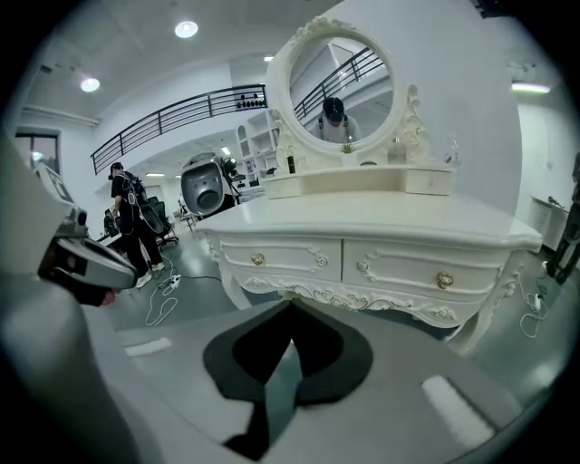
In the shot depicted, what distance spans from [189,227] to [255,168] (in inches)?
112.65

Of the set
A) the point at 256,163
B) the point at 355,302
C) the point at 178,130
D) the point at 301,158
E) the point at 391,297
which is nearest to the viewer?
the point at 391,297

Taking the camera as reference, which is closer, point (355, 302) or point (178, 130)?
point (355, 302)

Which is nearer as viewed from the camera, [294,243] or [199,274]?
[294,243]

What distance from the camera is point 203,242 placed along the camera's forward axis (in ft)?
8.024

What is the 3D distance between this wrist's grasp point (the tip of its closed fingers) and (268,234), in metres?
0.199

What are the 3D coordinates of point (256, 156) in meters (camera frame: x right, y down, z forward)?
(-0.525, -1.216, 2.021)

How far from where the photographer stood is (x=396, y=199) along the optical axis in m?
0.311

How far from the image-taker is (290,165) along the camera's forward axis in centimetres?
53.6

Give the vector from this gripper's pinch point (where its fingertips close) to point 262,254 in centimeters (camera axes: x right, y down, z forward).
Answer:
(-6.2, 0.5, 23.6)

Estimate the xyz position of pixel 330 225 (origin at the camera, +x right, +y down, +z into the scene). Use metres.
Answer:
(0.072, -0.011, 0.235)

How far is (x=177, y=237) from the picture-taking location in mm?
2918

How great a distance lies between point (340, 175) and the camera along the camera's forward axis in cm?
45.9

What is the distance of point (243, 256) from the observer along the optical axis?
14.57 inches

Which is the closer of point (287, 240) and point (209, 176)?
point (287, 240)

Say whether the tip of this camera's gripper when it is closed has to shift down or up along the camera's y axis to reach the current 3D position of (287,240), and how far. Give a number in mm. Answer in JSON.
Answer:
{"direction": "up", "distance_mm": 33}

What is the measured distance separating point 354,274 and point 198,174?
1283 mm

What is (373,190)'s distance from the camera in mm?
447

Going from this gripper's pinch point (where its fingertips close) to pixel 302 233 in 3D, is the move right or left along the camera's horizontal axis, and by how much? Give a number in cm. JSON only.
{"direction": "right", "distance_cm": 3.2}

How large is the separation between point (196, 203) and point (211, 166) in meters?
0.335

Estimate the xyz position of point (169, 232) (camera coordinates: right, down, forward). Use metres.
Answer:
(-2.799, 0.020, 2.585)

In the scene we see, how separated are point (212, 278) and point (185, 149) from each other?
3922 millimetres

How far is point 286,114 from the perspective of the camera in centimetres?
50.3

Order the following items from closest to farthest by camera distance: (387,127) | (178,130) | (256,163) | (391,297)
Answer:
(391,297)
(387,127)
(256,163)
(178,130)

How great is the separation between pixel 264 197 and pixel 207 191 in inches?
25.61

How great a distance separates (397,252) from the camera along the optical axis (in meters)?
0.203

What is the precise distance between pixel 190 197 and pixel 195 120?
11.270 feet
